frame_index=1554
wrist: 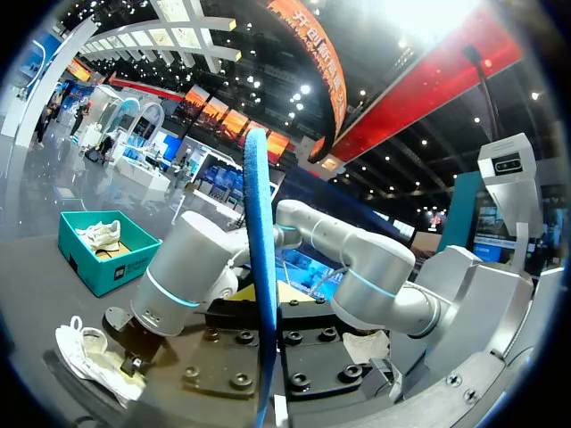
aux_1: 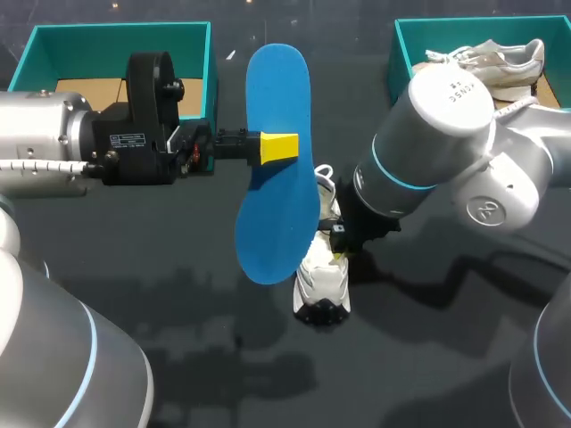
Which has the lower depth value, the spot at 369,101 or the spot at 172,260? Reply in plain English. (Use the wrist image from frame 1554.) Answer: It's the spot at 172,260.
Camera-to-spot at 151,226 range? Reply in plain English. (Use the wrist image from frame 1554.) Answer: It's about 8.8 feet away.
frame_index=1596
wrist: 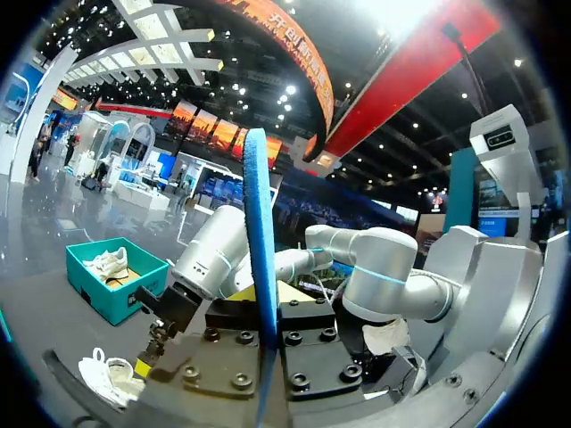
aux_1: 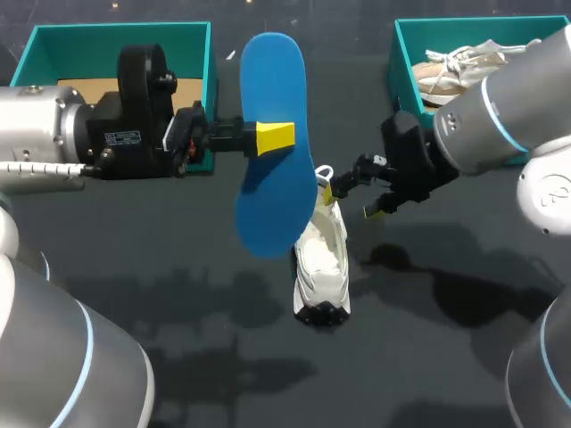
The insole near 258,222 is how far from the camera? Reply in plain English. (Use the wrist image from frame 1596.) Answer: Depth: 0.2 feet.
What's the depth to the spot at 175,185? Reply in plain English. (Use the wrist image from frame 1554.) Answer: I'd say 19.7 feet.
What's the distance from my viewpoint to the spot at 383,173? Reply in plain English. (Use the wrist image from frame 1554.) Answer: Roughly 22.4 feet from the viewpoint.
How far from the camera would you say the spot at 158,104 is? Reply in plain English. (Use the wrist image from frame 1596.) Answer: That's 19.5 feet.
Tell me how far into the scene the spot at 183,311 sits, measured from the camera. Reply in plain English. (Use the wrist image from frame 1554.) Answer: It's 0.7 feet away.
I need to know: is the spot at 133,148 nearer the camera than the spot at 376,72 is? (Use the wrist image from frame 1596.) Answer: no
